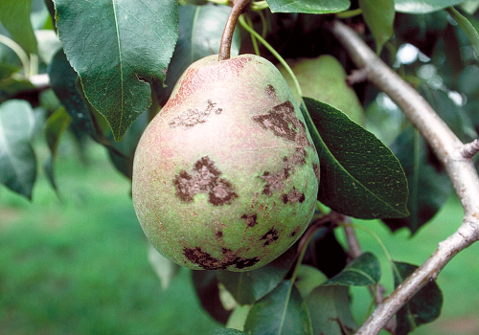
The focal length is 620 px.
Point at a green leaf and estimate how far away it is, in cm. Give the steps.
Position in the image: (354, 167)
Edges: (305, 98), (392, 216)
Apparent span = √((392 − 305)² + (216 − 98)²) = 147 px
Actual span ≈ 6.2 cm
Distance = focal length × actual span ÷ apparent span = 620 × 6.2 ÷ 147 = 26.1 cm
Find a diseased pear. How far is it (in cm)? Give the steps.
Position in the image: (226, 167)
Edges: (209, 269), (245, 55)
Apparent span = √((245 − 209)² + (269 − 55)²) = 217 px
Actual span ≈ 7.8 cm
Distance = focal length × actual span ÷ apparent span = 620 × 7.8 ÷ 217 = 22.3 cm
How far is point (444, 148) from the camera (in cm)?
27.3
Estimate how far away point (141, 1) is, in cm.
24.2
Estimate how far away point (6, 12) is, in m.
0.297
